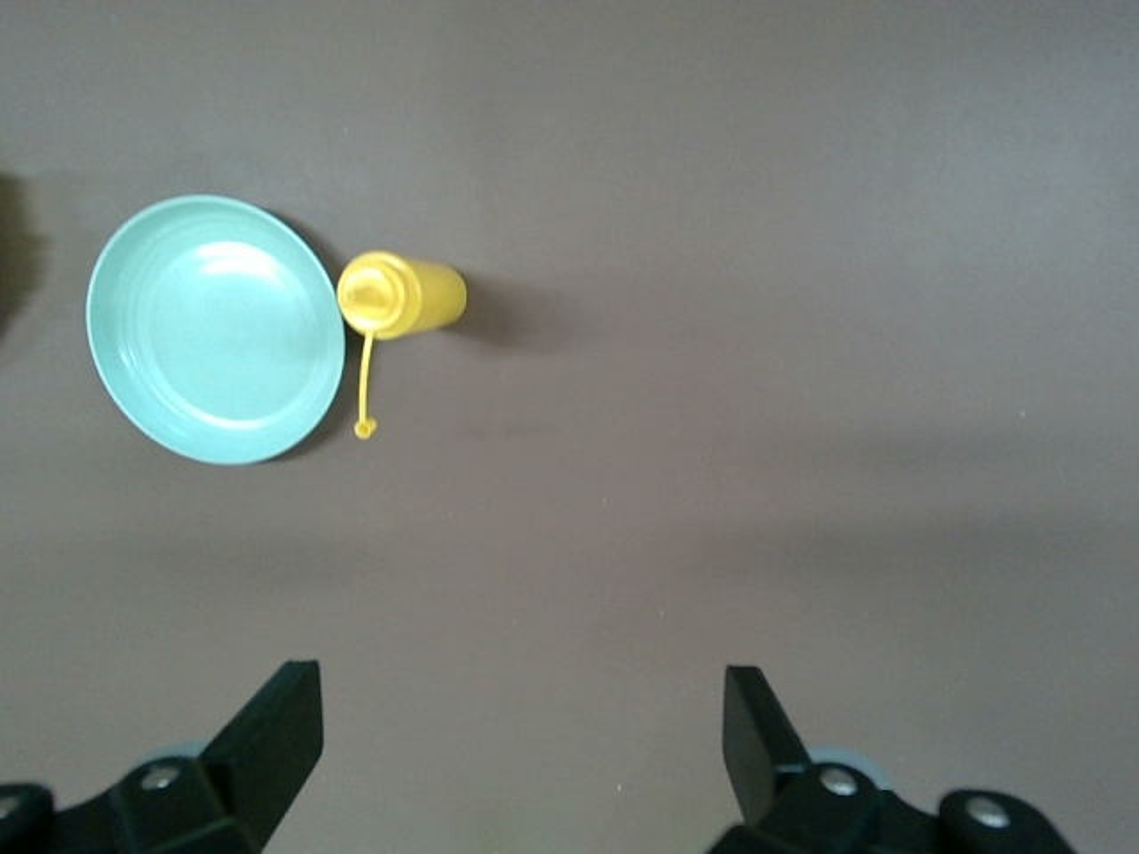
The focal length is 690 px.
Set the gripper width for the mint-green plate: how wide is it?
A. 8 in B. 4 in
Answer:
A
